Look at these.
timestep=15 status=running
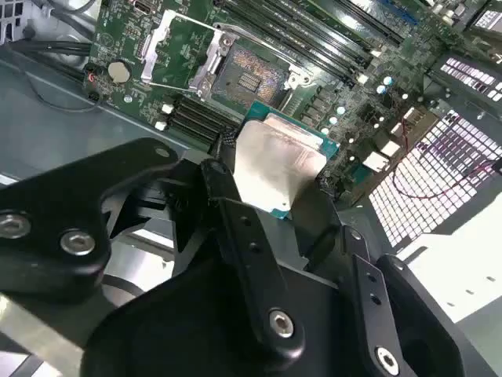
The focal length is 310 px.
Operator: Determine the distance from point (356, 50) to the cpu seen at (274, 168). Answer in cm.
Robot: 19.3 cm
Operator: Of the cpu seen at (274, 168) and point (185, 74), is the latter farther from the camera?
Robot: yes
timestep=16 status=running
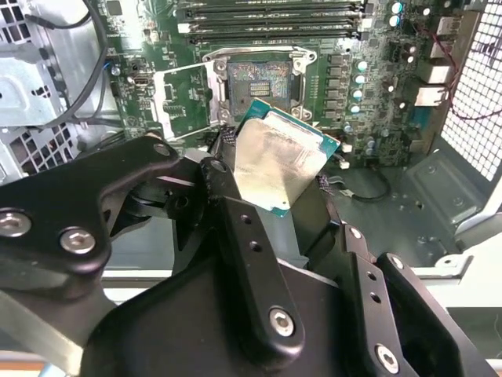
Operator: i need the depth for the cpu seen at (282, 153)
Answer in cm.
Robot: 14.2 cm
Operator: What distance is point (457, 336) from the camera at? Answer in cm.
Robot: 8.5 cm
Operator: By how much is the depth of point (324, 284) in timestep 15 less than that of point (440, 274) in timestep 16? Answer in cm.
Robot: 13.4 cm
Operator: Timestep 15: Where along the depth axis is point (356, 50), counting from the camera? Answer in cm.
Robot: 27.8 cm
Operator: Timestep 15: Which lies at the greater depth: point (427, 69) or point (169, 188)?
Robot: point (427, 69)
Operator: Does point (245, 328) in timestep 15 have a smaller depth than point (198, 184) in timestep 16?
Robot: yes
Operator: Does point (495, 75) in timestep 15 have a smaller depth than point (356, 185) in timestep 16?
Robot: yes
